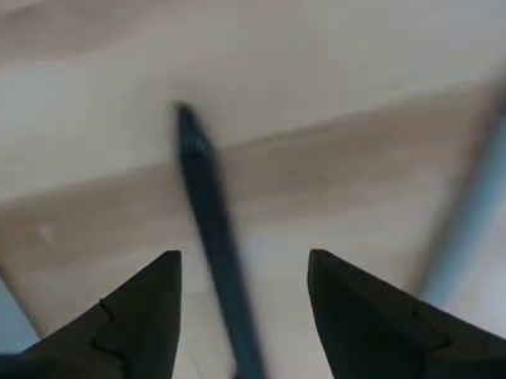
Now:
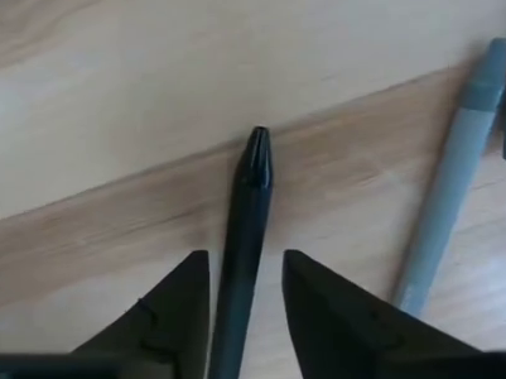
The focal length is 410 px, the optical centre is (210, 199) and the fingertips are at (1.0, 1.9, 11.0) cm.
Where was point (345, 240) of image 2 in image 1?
[371, 236]
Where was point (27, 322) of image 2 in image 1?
[75, 285]
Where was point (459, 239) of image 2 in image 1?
[491, 240]
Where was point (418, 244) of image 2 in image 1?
[448, 242]
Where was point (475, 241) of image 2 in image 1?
out of view
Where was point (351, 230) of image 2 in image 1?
[382, 225]
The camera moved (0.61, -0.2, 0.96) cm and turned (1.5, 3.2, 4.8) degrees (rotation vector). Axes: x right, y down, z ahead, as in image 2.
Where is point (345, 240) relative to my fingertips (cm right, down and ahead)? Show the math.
Same point in image 1: (371, 236)
Lens distortion: small
With the camera's turn undone = (371, 236) rotated by (-1.5, -3.2, -4.8) degrees = (348, 234)
Shift in y = 234 - 240 = -6 px, too small to triangulate
Depth by eye ≈ 11.6 cm
Right of the camera = (x - centre x) × depth / focal length = (345 - 210) × 11.6 / 410 = 3.8 cm
Down from the camera = (y - centre y) × depth / focal length = (240 - 199) × 11.6 / 410 = 1.2 cm
Offset = (right, down, depth) - fingertips = (3.8, 1.2, 11.6) - (1.0, 1.9, 11.0) = (2.8, -0.7, 0.6) cm
Would closing now pinch that exact spot? maybe
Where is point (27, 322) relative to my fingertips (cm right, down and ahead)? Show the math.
Same point in image 1: (75, 285)
Lens distortion: small
With the camera's turn undone = (75, 285) rotated by (-1.5, -3.2, -4.8) degrees = (57, 310)
Shift in x = 57 - 27 = 30 px
Pixels from centre = 57 - 210 = -153 px
Depth = (focal length × move right - pixels from centre × move ahead) / shift = (410 × 0.61 - (-153) × 0.96) / 30 = (250.1 - (-146.88)) / 30 = 396.98 / 30 = 13.2 cm
Right of the camera = (x - centre x) × depth / focal length = (27 - 210) × 13.2 / 410 = -5.9 cm
Down from the camera = (y - centre y) × depth / focal length = (322 - 199) × 13.2 / 410 = 4.0 cm
Offset = (right, down, depth) - fingertips = (-5.9, 4.0, 13.2) - (1.0, 1.9, 11.0) = (-6.9, 2.1, 2.2) cm
Would closing now pinch that exact spot? no
